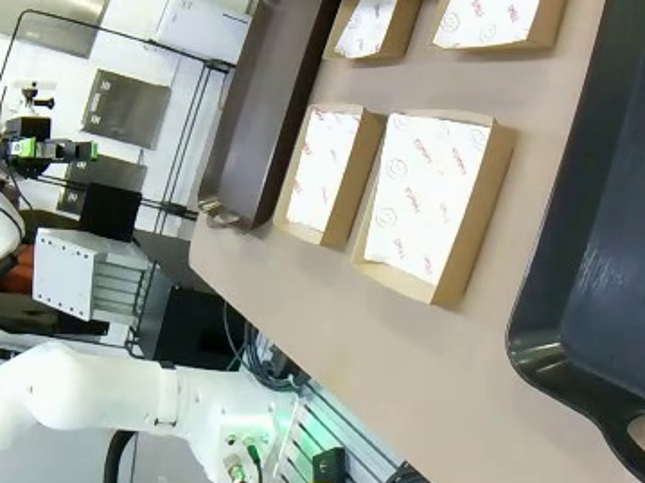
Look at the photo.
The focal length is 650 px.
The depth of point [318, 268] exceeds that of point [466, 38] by 16.0 centimetres.
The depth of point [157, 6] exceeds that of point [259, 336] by 285.8 centimetres.
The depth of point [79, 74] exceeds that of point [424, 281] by 330.4 centimetres.
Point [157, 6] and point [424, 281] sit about 392.0 centimetres from each other.
